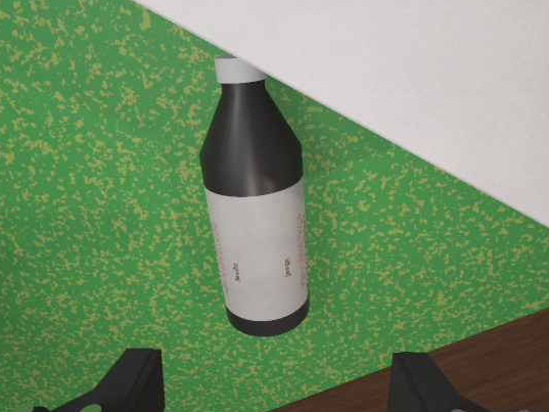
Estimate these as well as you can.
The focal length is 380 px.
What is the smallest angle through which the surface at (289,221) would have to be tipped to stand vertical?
47°

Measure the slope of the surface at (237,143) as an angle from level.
30°

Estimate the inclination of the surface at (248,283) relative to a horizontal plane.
13°

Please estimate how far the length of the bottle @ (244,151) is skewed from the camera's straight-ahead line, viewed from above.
7°

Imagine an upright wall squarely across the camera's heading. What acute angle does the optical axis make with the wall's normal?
64°

